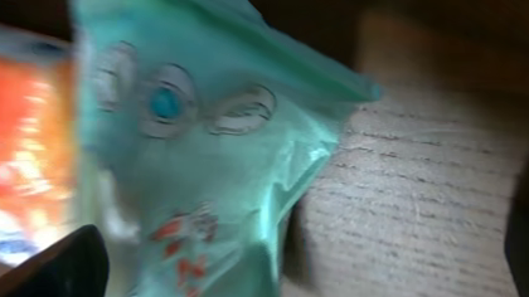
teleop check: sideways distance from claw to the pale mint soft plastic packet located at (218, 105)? Looks like 15 millimetres to the left.
